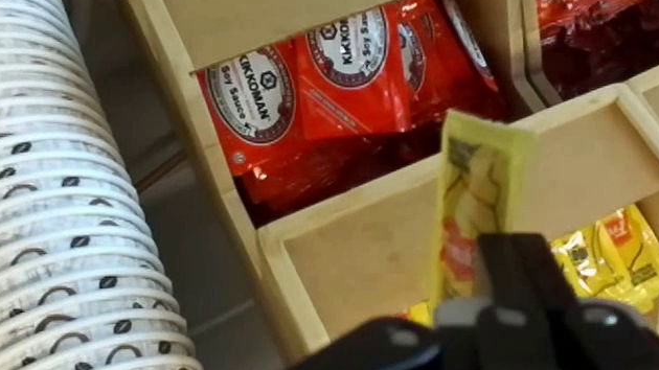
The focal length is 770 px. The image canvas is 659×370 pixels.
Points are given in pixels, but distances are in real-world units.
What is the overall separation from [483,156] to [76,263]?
0.185 m

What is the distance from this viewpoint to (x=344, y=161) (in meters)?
0.372

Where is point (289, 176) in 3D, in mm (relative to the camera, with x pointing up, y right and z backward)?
(4, -19, -366)

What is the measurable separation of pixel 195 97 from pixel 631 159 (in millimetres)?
181

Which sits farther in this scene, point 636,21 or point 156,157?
point 156,157

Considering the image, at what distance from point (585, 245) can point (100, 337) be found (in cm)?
19.4

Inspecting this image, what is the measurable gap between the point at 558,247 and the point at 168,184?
0.309 meters

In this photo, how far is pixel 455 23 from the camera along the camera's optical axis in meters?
0.367

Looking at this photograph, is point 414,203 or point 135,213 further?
point 135,213

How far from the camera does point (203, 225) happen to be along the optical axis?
0.531 metres

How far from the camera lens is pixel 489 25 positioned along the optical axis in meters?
0.382

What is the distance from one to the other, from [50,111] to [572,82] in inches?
11.16

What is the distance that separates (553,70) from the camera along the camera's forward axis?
1.408ft

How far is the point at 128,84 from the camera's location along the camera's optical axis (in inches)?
21.21

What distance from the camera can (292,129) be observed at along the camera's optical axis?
1.170ft

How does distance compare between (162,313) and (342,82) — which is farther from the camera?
(342,82)

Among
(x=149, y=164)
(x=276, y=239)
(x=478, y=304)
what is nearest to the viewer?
(x=478, y=304)

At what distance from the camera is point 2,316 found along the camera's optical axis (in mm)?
286

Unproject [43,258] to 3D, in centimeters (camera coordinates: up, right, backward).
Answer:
(-2.8, -10.7, -29.3)

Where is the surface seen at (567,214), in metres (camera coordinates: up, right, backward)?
(-0.011, 0.092, -0.291)

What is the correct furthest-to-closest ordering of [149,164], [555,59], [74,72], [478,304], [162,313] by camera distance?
[149,164] → [555,59] → [74,72] → [162,313] → [478,304]

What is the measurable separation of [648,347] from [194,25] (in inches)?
10.15

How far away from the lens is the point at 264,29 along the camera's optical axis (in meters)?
0.332
